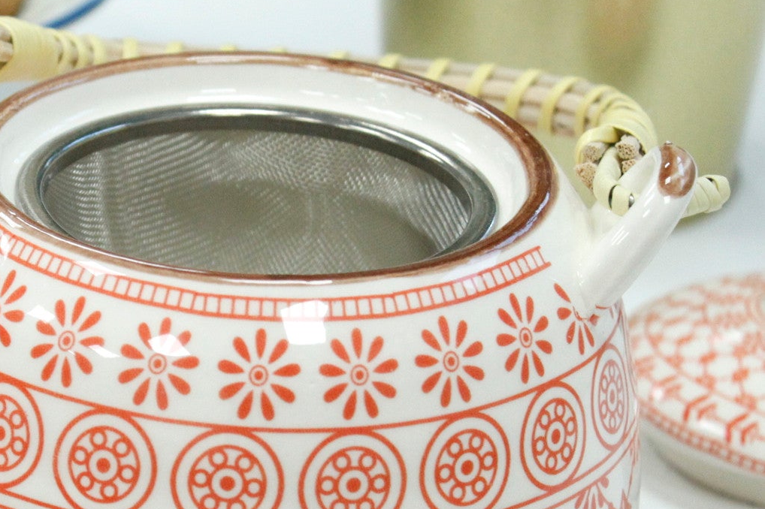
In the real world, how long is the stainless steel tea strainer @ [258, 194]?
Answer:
About 8.1 centimeters.
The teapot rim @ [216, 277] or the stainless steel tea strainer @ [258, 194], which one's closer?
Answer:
The teapot rim.
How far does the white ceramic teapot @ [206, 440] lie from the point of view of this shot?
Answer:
About 35.4 centimeters.
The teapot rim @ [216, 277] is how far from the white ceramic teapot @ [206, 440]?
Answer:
About 2.4 centimeters.
